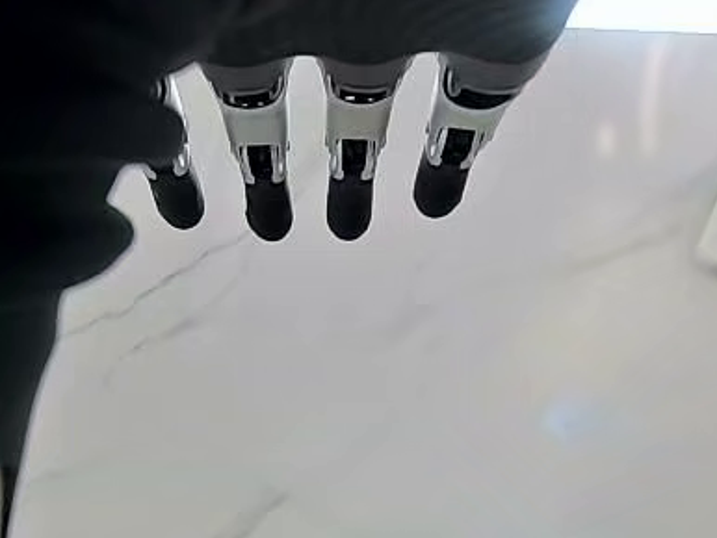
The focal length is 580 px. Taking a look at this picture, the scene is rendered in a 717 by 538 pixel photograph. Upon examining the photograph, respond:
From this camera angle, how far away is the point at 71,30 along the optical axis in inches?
1.86

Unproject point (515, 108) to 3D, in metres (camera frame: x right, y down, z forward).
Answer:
(0.214, -0.221, 0.856)

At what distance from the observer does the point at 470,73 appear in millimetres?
101

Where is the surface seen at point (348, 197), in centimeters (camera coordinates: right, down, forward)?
(-0.4, -2.3, 19.5)

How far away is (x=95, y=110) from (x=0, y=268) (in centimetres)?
1.7

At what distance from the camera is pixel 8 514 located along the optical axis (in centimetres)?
6.2

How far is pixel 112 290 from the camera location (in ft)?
3.86

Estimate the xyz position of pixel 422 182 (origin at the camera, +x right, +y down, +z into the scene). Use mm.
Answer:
(19, -26, 183)

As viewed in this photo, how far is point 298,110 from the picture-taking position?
100.6cm

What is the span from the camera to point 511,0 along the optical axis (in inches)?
3.02

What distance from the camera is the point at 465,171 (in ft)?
0.57

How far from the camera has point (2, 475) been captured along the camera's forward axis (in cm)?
5.8

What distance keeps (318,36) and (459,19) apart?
0.73 inches

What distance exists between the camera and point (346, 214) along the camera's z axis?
0.20 metres
